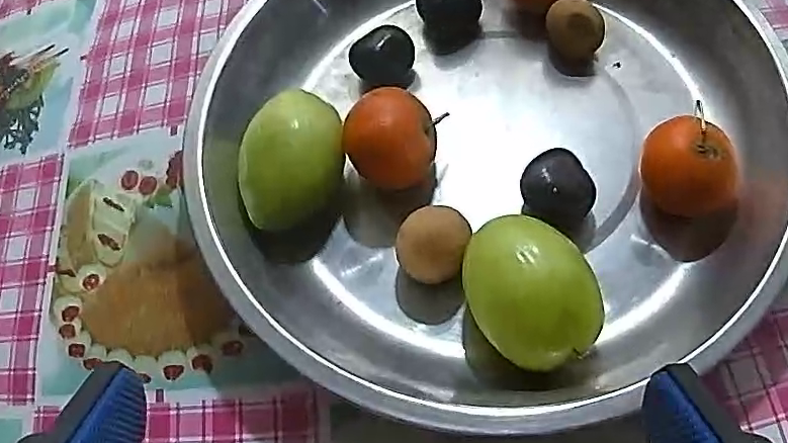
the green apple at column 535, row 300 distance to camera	173 mm.
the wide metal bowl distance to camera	219 mm.
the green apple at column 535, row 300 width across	38 mm.
